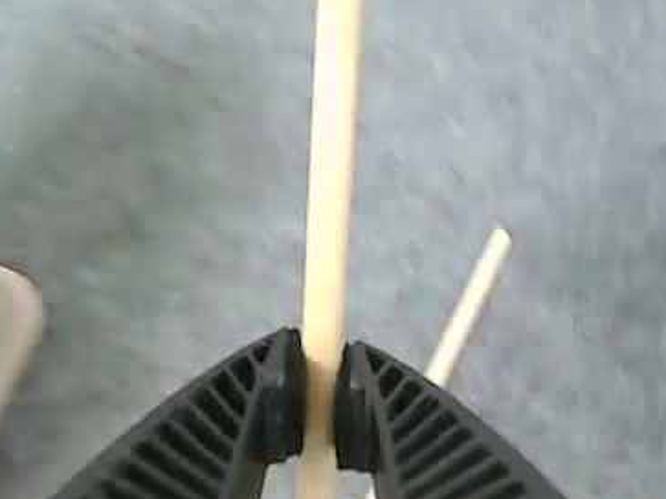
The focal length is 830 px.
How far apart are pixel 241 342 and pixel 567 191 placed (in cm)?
13.0

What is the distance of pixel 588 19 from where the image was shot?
1.047 ft

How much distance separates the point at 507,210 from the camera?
0.987 ft

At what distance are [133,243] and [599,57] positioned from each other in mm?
188

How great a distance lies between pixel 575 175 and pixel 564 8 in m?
0.069

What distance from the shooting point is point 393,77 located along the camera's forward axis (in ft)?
1.037

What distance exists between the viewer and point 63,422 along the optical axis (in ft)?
0.948

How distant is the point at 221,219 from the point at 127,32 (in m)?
0.088

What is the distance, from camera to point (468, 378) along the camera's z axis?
11.26 inches

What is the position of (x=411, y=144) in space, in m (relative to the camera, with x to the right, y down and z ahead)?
(0.029, -0.039, 0.309)

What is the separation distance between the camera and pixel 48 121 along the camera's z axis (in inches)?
12.62

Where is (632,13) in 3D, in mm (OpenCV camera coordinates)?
(116, -92, 319)

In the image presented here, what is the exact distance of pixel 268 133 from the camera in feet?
1.026

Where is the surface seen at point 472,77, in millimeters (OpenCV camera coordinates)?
(53, -65, 315)

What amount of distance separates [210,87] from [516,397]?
161 millimetres

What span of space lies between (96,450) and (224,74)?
0.144 metres

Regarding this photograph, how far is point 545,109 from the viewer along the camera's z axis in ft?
1.018

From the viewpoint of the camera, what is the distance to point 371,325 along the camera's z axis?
29.2 centimetres
